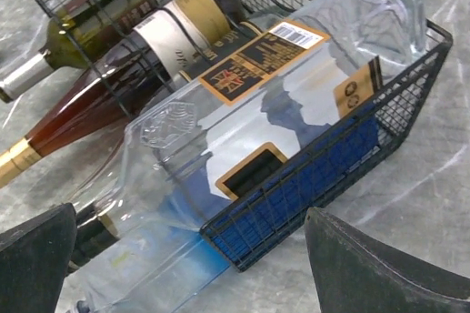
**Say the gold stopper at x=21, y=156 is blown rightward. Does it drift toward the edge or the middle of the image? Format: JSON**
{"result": "the middle"}

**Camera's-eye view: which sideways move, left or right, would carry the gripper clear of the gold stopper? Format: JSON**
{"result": "right"}

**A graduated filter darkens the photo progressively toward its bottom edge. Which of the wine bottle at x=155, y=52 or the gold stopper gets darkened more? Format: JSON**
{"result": "the gold stopper"}

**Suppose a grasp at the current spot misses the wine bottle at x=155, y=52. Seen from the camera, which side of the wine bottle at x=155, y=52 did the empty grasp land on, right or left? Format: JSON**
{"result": "right"}

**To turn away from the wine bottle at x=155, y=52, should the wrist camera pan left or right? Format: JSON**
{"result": "right"}

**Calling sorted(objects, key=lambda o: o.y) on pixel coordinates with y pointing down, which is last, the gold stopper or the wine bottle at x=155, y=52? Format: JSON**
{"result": "the gold stopper"}

